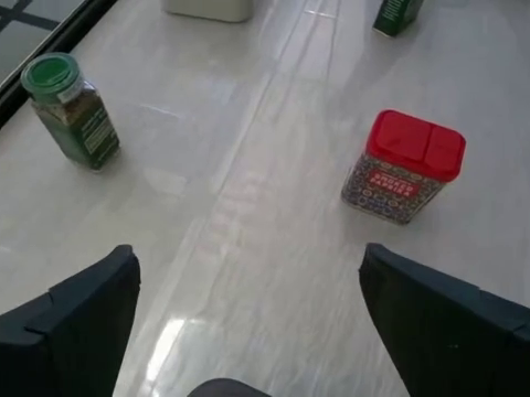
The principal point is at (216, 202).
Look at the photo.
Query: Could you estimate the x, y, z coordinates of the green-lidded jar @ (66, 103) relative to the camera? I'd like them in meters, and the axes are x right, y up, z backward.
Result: (-0.123, 0.082, -0.293)
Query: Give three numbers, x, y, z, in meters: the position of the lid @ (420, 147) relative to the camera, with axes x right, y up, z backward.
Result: (0.150, 0.041, -0.262)
